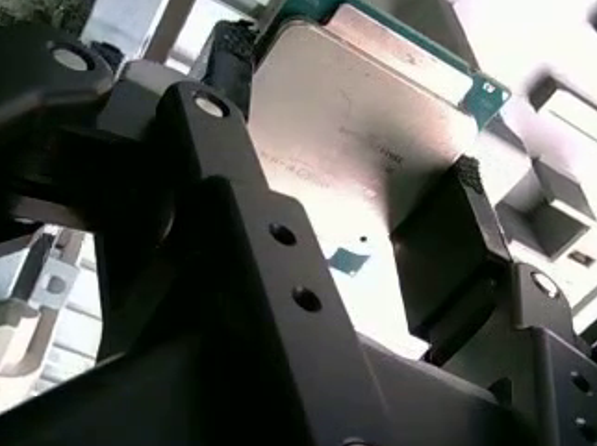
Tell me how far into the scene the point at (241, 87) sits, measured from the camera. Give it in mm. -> 131 millimeters
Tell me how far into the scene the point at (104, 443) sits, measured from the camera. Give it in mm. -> 66 millimeters
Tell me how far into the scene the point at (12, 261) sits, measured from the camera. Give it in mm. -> 267 millimeters
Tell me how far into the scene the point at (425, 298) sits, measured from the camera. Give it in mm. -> 144 millimeters
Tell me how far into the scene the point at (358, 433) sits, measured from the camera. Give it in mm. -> 69 millimeters
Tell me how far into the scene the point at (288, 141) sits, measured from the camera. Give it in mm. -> 146 millimeters
